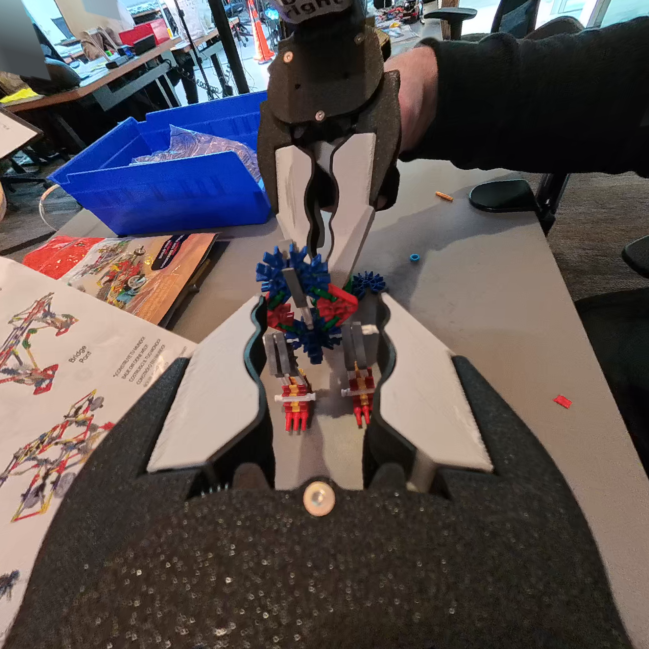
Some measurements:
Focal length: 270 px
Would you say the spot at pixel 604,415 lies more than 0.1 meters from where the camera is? Yes.
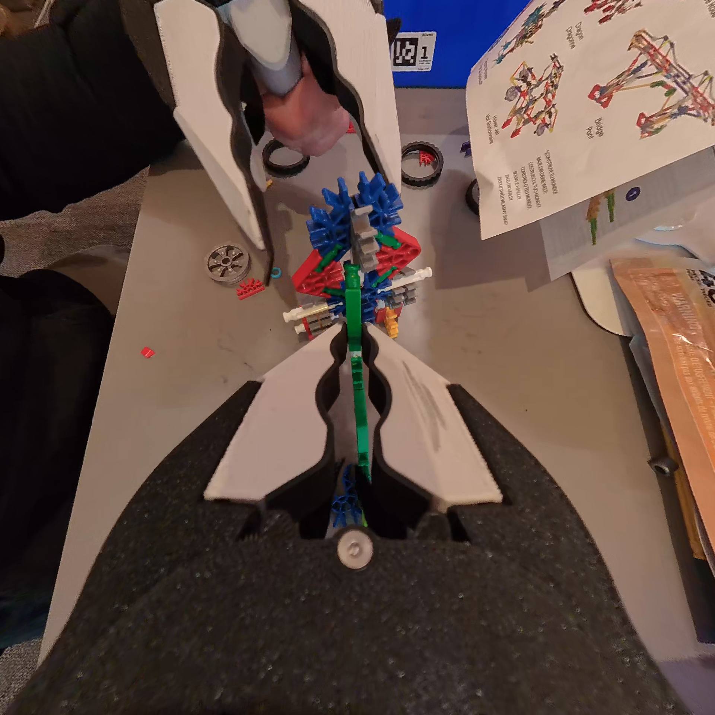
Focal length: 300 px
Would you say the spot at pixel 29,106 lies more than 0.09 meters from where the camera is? Yes.
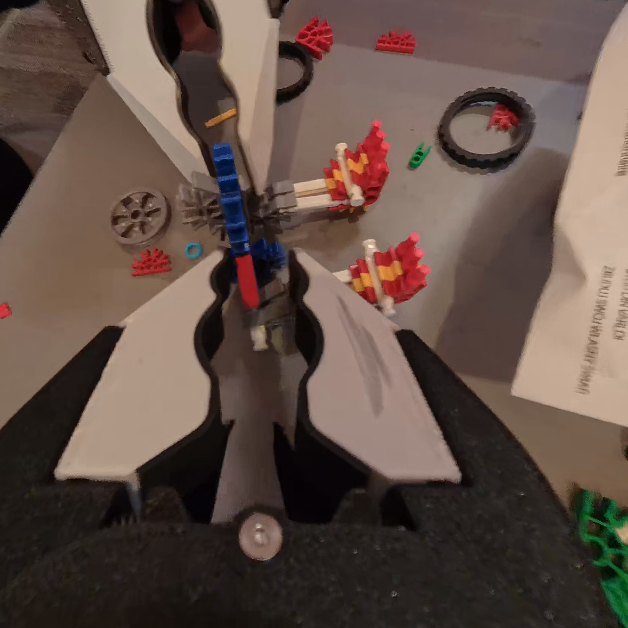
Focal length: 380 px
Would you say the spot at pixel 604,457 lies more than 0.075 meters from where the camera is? Yes.
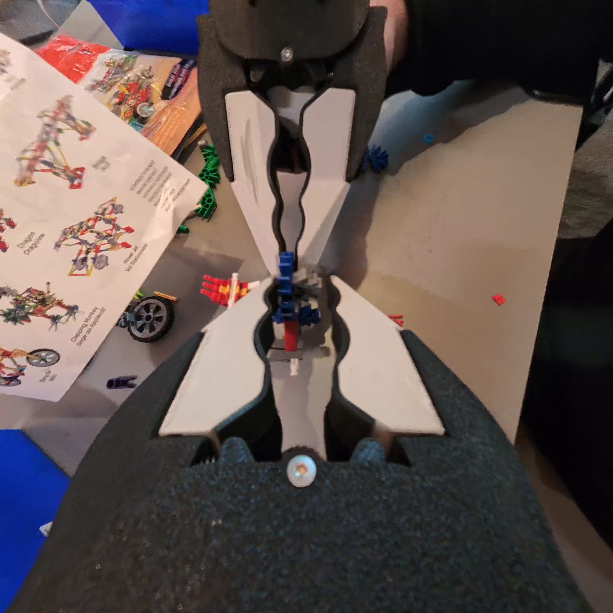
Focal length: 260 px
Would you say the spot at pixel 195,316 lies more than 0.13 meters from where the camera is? Yes.
